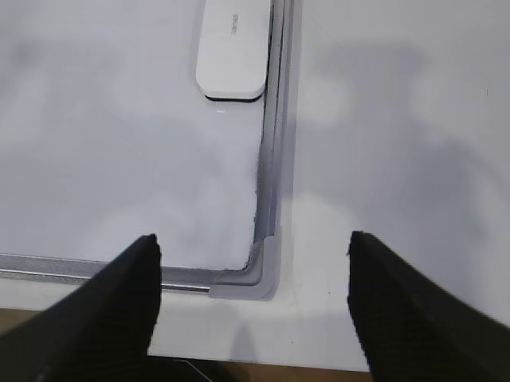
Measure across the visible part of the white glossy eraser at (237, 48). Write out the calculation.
Actual size ≈ 6.4 cm
Edges: (199, 46), (267, 51)
Size in the image = √((267 − 199)² + (51 − 46)²) = 68 px
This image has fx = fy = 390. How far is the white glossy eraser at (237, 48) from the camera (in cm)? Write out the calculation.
Depth = focal length × actual size / size in the image = 390 × 6.4 / 68 = 36.7 cm
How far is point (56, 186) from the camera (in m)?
0.340
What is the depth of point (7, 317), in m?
0.307
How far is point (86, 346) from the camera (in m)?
0.070
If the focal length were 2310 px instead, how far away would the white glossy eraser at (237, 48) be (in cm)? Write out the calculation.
Depth = focal length × actual size / size in the image = 2310 × 6.4 / 68 = 217.4 cm
